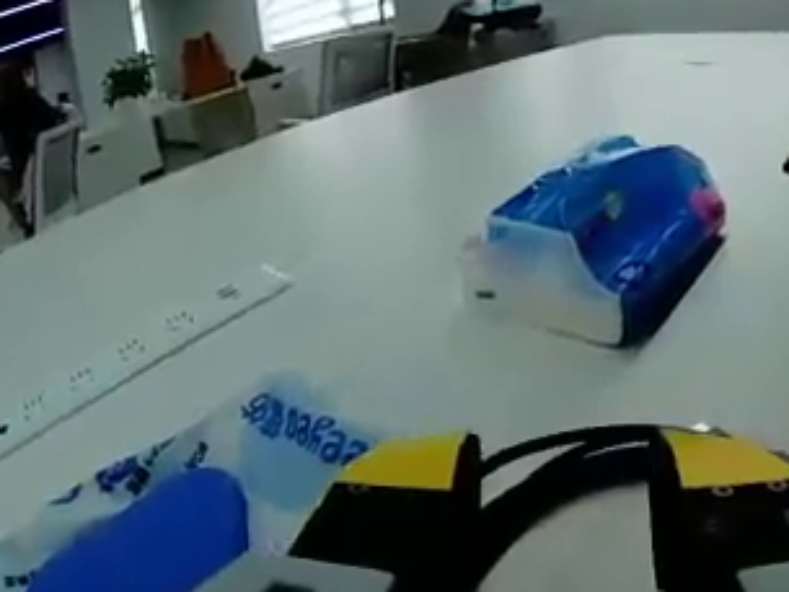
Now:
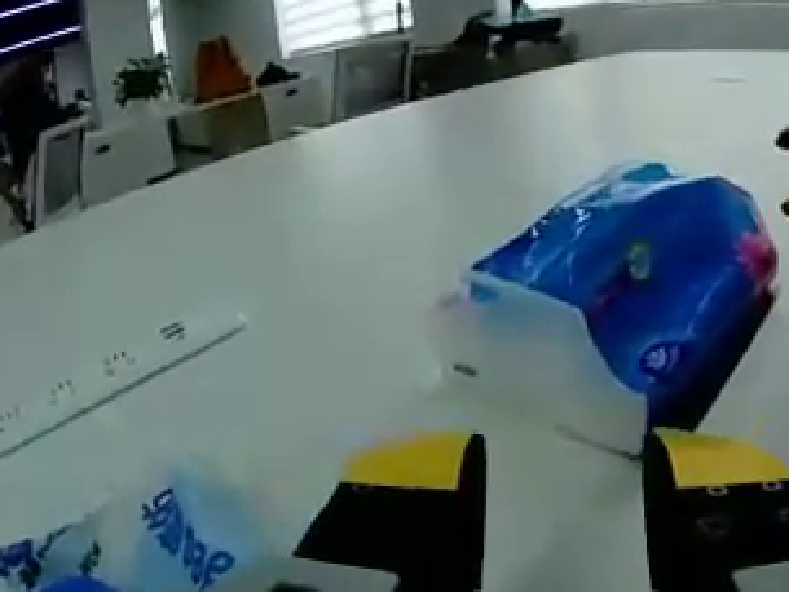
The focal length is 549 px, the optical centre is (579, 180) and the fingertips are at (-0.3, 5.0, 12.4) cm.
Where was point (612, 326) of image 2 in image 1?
[595, 249]
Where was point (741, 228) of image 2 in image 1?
[693, 184]
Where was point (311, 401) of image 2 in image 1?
[363, 330]
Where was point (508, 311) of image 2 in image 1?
[517, 245]
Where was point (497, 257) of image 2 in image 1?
[509, 204]
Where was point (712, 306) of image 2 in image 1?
[672, 239]
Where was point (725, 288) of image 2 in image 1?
[682, 227]
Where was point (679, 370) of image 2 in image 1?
[645, 281]
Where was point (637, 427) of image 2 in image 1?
[614, 324]
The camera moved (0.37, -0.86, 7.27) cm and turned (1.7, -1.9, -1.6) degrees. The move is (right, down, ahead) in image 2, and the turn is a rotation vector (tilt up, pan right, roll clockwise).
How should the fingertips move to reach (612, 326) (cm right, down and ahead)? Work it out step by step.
Match in image 1: (595, 249)
Lens distortion: small
Without the rotation = (595, 249) rotated by (-1.7, 1.9, 1.6) degrees = (611, 266)
Parallax in y = 266 - 326 = -60 px
Pixels from centre = 266 - 180 = 86 px
Depth = (focal length * move down - pixels from centre * move ahead) / parallax = (549 * (-0.86) - 86 * 7.27) / (-60) = (-472.14 - 625.22) / (-60) = -1097.36 / (-60) = 18.3 cm
Right of the camera = (x - centre x) * depth / focal length = (612 - 579) * 18.3 / 549 = 1.1 cm
Down from the camera = (y - centre y) * depth / focal length = (326 - 180) * 18.3 / 549 = 4.9 cm
Offset = (right, down, depth) - fingertips = (1.1, 4.9, 18.3) - (-0.3, 5.0, 12.4) = (1.4, -0.1, 5.9) cm
Would closing now pinch that exact spot? no
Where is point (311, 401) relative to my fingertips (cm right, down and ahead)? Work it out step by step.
Match in image 1: (363, 330)
Lens distortion: too large to triangulate
Estimated depth ≈ 20.2 cm
Right of the camera ≈ -11.5 cm
Down from the camera ≈ 9.5 cm
Offset = (right, down, depth) - fingertips = (-11.5, 9.5, 20.2) - (-0.3, 5.0, 12.4) = (-11.2, 4.5, 7.8) cm
Would closing now pinch that exact spot? no
